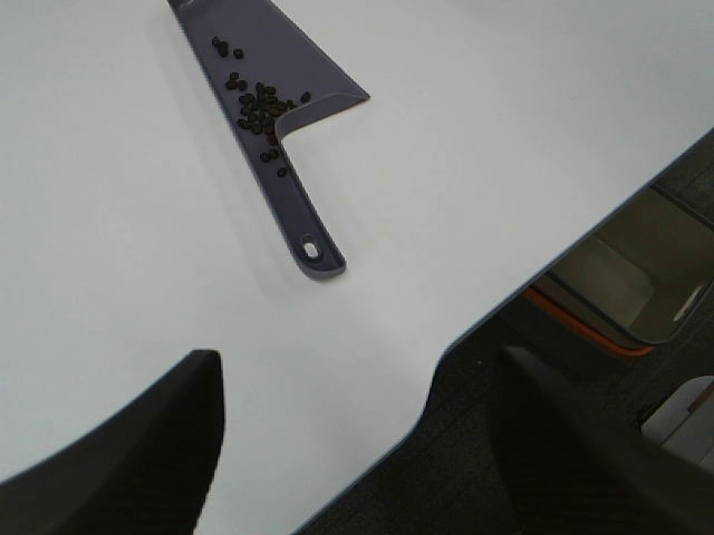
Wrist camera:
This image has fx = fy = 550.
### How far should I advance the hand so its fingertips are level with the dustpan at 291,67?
402 mm forward.

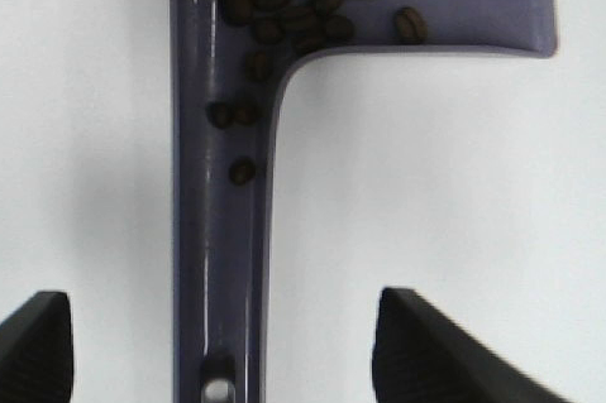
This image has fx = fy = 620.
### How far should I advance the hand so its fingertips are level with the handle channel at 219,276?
80 mm forward.

